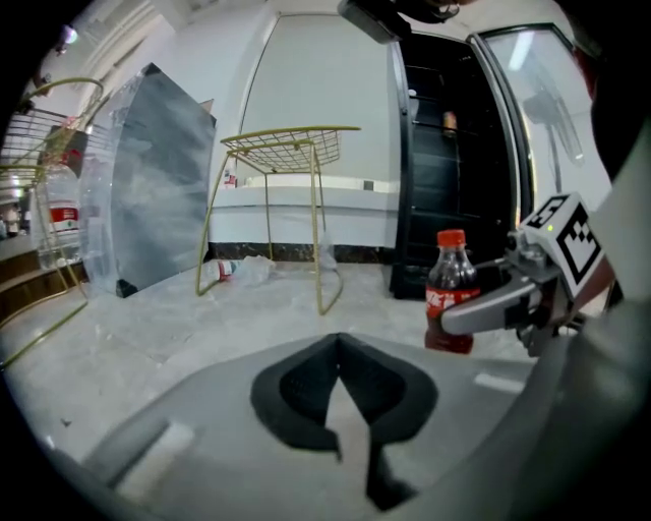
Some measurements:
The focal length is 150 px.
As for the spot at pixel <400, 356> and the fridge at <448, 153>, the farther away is the fridge at <448, 153>.
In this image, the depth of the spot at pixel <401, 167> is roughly 34.0 centimetres.
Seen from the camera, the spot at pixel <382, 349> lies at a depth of 7.4 centimetres.
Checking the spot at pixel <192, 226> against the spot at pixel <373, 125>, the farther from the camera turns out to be the spot at pixel <373, 125>.
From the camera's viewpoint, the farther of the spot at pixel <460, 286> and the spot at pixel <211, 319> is the spot at pixel <211, 319>.
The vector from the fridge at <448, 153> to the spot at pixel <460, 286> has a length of 74.3 centimetres.
